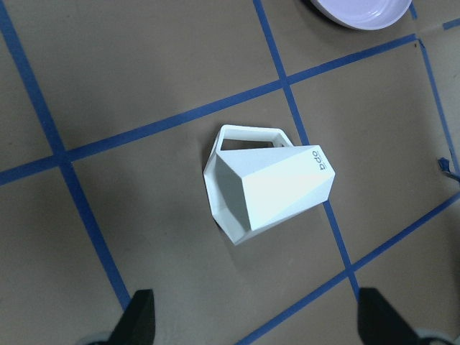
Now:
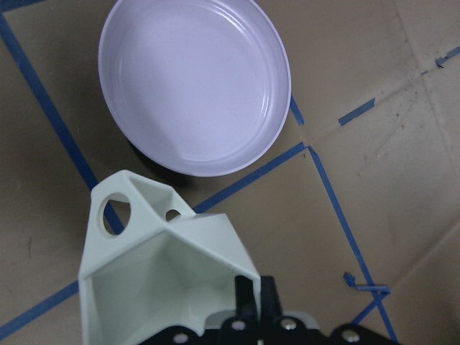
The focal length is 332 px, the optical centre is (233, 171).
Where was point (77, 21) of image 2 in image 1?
out of view
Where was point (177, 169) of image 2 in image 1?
[335, 13]
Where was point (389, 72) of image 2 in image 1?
out of view
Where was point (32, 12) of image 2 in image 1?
out of view
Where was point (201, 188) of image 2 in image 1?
[340, 45]
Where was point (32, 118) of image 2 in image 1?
out of view
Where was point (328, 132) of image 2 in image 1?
[434, 31]
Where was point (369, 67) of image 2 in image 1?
out of view
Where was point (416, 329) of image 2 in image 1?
out of view
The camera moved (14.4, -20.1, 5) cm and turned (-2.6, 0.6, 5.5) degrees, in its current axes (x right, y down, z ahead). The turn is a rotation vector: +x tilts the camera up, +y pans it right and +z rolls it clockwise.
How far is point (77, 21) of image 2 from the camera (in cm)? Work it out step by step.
Match in image 1: out of view, so can't triangulate
Depth by eye ≈ 30.0 cm
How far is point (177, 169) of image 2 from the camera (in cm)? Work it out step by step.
Match in image 1: (335, 13)
Lens distortion: small
Corrected for the turn = (335, 13) rotated by (2.6, -0.6, -5.5) degrees = (317, -15)
Parallax in y = -15 - 169 = -184 px
Pixels from centre = -15 - 171 = -186 px
Depth = (focal length · move down - pixels from centre · move ahead) / parallax = (332 · (-20.1) - (-186) · 5) / (-184) = (-6673.2 - (-930)) / (-184) = -5743.2 / (-184) = 31.2 cm
